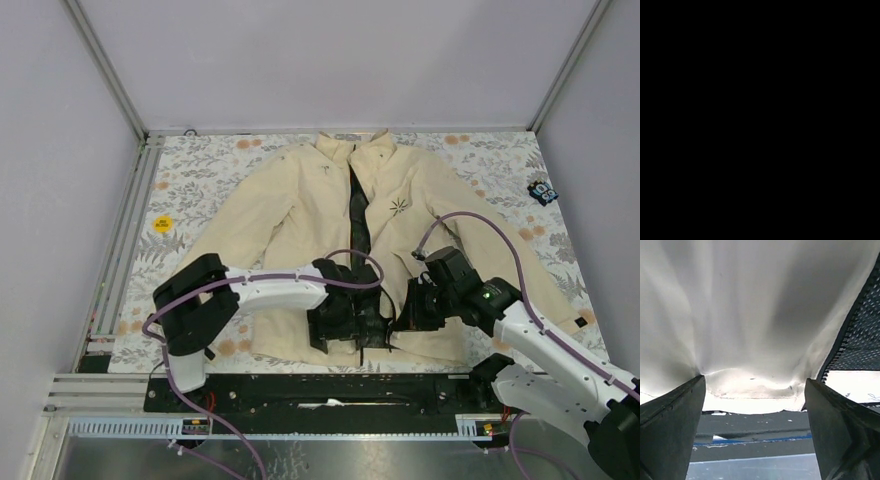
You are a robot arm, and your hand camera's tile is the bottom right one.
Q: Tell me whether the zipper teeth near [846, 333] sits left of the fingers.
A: no
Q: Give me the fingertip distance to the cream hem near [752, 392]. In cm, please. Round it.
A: 2 centimeters
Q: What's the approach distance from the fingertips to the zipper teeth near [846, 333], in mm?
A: 6 millimeters
